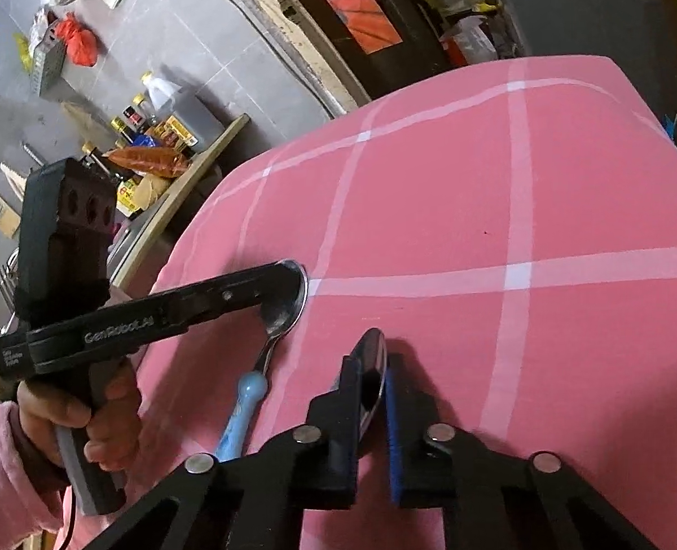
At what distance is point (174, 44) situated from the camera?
0.587 metres

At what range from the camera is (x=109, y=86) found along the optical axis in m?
0.742

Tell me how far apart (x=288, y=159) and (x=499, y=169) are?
0.181m

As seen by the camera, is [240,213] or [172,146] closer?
[240,213]

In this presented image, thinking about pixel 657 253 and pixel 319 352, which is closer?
pixel 657 253

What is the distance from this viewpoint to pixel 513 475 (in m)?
0.060

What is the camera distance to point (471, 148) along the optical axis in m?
0.143

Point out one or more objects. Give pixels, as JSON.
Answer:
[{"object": "side shelf", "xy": [177, 180]}]

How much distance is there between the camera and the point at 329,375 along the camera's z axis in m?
0.137

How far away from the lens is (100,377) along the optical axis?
0.147 m

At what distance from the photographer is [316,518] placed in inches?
3.69

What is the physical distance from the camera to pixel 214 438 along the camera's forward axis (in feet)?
0.537

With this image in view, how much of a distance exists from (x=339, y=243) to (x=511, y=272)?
0.301 feet

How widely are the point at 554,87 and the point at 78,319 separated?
0.757 ft

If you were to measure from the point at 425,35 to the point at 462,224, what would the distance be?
4.413 ft

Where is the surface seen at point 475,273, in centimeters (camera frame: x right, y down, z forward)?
(4.8, 0.0, 11.5)

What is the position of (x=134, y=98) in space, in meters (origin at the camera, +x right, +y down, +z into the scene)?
(-0.551, -0.464, 0.717)

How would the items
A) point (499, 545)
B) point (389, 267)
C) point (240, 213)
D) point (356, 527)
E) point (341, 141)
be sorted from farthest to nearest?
point (240, 213), point (341, 141), point (389, 267), point (356, 527), point (499, 545)
